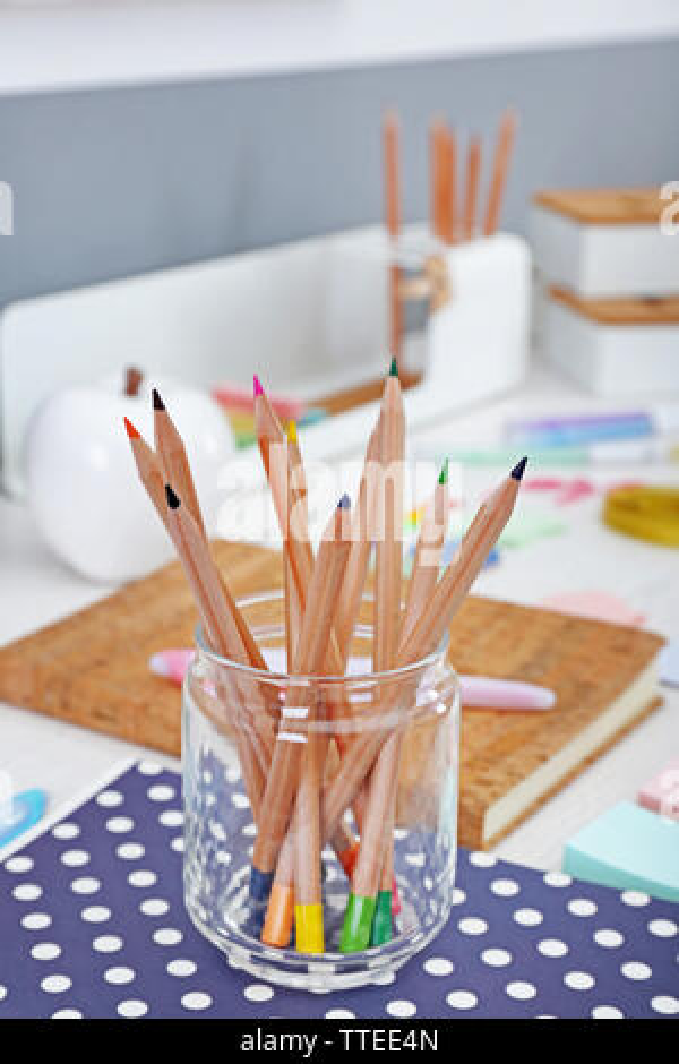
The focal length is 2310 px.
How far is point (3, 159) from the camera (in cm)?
120.6
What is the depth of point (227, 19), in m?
1.33
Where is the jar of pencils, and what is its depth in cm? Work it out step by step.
Pixel: (320, 809)
Edge pixels: (284, 596), (329, 985)
Size in pixels = sqrt((329 - 284)**2 + (985 - 596)**2) = 392 px
Physical size ~ 12.2 cm
Depth = focal length * physical size / size in pixels = 2310 * 12.2 / 392 = 71.9 cm
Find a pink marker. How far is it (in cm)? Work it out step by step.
Pixel: (503, 693)
Edge pixels: (460, 689), (555, 698)
Size in pixels = sqrt((555 - 460)**2 + (698 - 689)**2) = 95 px
Physical size ~ 3.7 cm
Depth = focal length * physical size / size in pixels = 2310 * 3.7 / 95 = 90.0 cm
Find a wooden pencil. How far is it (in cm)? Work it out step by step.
Pixel: (392, 745)
Edge pixels: (342, 949), (523, 460)
Size in pixels = sqrt((523 - 342)**2 + (949 - 460)**2) = 521 px
Physical size ~ 15.8 cm
Depth = focal length * physical size / size in pixels = 2310 * 15.8 / 521 = 70.1 cm
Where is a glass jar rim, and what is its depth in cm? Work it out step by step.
Pixel: (320, 678)
Edge pixels: (195, 641), (456, 673)
Size in pixels = sqrt((456 - 195)**2 + (673 - 641)**2) = 263 px
Physical size ~ 8.0 cm
Depth = focal length * physical size / size in pixels = 2310 * 8.0 / 263 = 70.3 cm
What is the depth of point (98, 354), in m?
1.25
